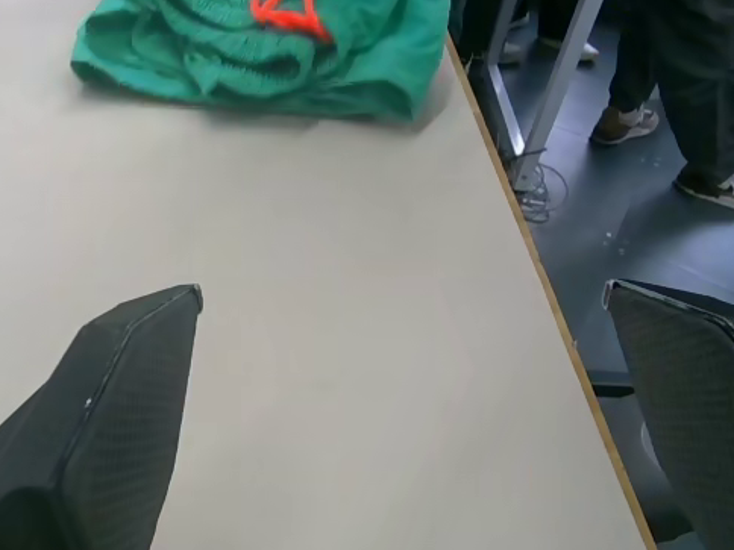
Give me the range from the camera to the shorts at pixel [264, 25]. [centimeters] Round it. 38 cm.
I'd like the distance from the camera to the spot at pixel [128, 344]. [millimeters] 70 mm.
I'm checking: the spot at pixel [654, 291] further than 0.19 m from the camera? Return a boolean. False
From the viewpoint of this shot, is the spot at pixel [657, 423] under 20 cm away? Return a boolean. True
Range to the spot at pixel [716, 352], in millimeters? 75 mm.
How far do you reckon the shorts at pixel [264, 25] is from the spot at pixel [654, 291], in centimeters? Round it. 35 cm.
